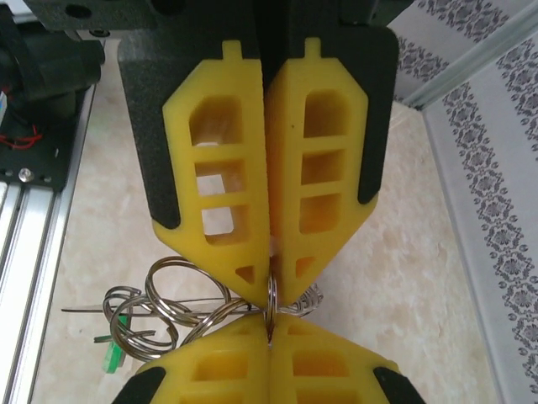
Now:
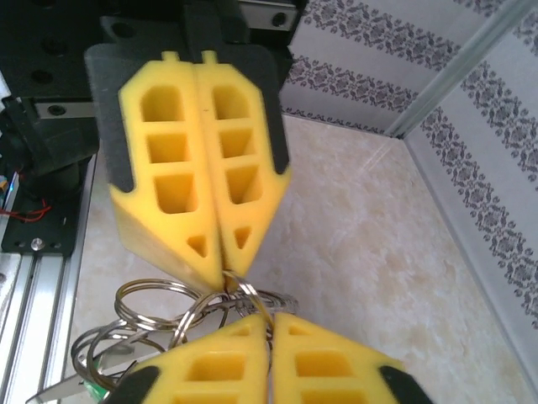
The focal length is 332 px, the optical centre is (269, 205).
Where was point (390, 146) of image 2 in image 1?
[406, 116]
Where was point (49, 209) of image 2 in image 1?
[40, 138]
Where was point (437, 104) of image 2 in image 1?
[466, 79]
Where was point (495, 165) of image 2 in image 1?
[512, 155]
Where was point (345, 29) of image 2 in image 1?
out of view
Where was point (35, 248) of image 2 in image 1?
[23, 179]
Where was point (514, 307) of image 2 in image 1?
[495, 297]
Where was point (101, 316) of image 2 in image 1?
[89, 257]
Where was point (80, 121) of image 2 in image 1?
[80, 43]
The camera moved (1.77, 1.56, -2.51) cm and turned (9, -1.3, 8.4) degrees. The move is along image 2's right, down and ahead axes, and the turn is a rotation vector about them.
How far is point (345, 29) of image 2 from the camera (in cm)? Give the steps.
Match in image 1: out of view, so can't triangulate
Estimated depth ≈ 65.5 cm
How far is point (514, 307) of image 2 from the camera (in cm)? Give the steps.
Match in image 1: (495, 297)
Lens distortion: small
Without the rotation = (495, 297) rotated by (-9, 1.3, -8.4) degrees = (534, 320)
Shift in x = 534 − 514 = 20 px
Pixels from centre = 534 − 269 = 265 px
Depth = (focal length × move right − pixels from centre × move ahead) / shift = (332 × 1.77 − 265 × (-2.51)) / 20 = (587.64 − (-665.15)) / 20 = 1252.79 / 20 = 62.6 cm
